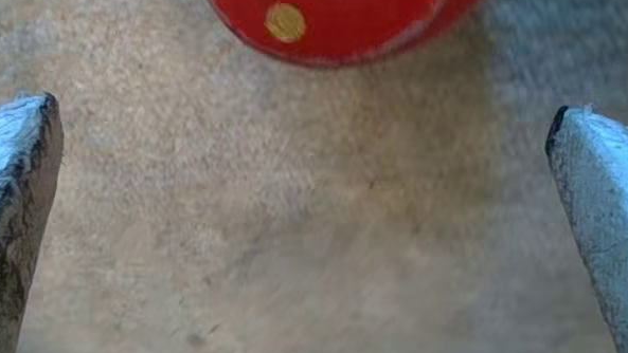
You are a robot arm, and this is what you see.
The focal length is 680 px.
the spot at (477, 319) observed depth (mm) = 242
the spot at (611, 20) camera range (mm) = 167
measured depth of the spot at (544, 192) (mm) = 203
measured depth of the spot at (518, 230) (mm) = 213
the spot at (180, 191) z distance from camera (mm) = 228
closer to viewer the spot at (380, 28) vs the spot at (269, 309) = spot at (380, 28)
range the spot at (518, 230) to the spot at (180, 191) (mm) = 108
